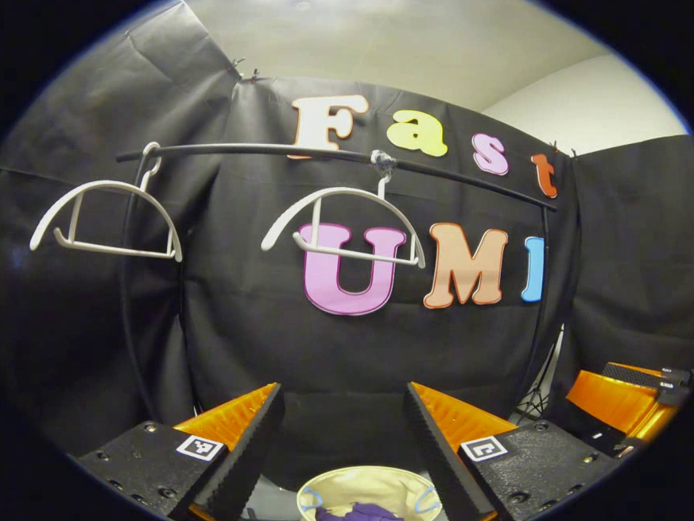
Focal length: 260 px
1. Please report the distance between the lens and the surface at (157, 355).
Close to 45.3 cm.
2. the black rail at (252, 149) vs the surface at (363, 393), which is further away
The surface at (363, 393), it's more distant.
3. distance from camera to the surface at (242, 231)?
I'd estimate 64.9 cm.
